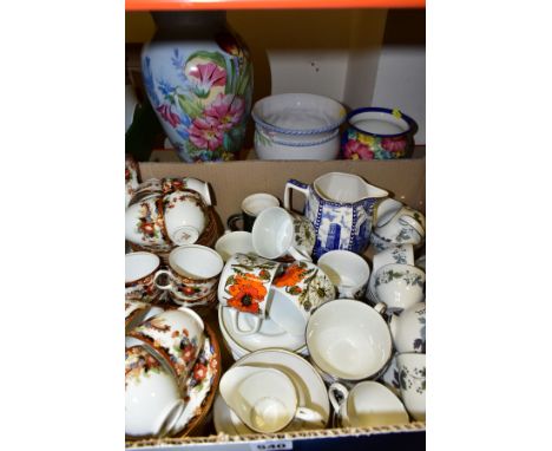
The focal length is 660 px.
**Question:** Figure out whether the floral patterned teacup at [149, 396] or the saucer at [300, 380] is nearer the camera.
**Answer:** The floral patterned teacup

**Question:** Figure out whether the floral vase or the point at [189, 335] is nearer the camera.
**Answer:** The point at [189, 335]

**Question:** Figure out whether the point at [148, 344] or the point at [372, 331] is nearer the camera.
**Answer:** The point at [148, 344]

